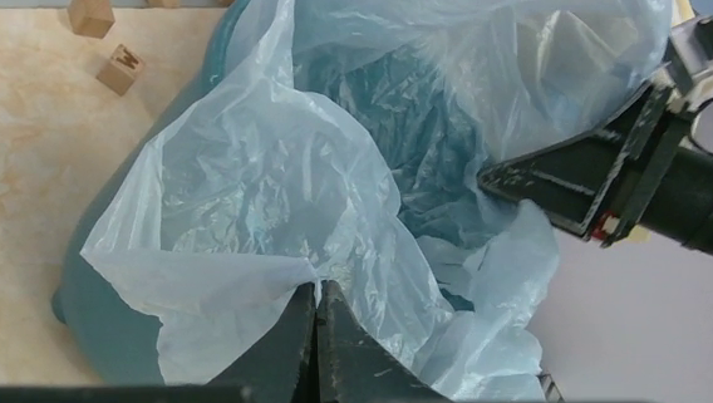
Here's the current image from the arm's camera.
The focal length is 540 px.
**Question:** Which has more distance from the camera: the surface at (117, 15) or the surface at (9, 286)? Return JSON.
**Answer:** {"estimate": "surface at (117, 15)"}

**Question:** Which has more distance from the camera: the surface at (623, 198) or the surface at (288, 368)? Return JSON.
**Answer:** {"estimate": "surface at (623, 198)"}

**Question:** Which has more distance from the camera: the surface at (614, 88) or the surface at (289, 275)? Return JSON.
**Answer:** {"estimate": "surface at (614, 88)"}

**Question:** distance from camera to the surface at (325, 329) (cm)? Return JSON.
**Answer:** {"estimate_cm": 10.6}

